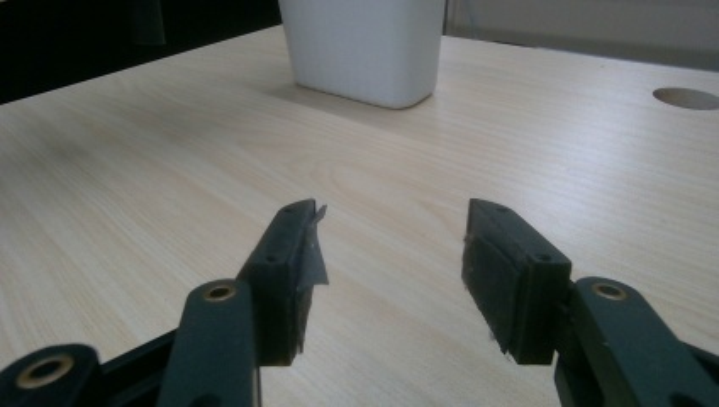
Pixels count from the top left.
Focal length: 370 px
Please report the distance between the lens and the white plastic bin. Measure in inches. 11.4
